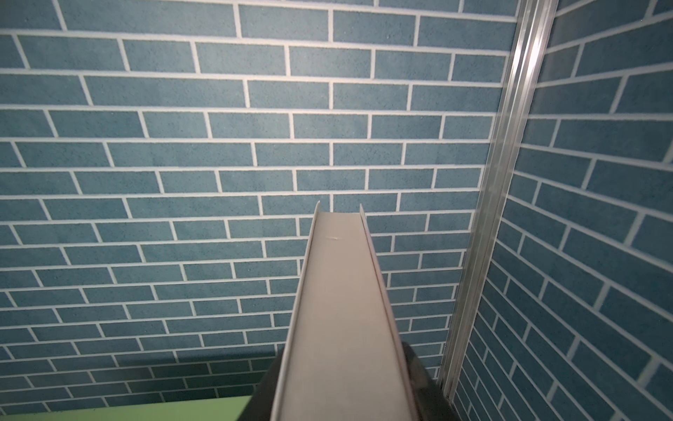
The 3D distance between the surface at 214,19 and the surface at 590,327 comes to 61.1 centimeters.
Measured from the camera, the surface at 473,348 is 53.4 centimeters away.
The surface at 214,19 sits 31.7 centimeters from the camera.
The surface at 609,365 and the surface at 473,348 sit about 28.3 centimeters from each other.
The camera's distance to the surface at 590,327 comes out to 29.4 centimeters.
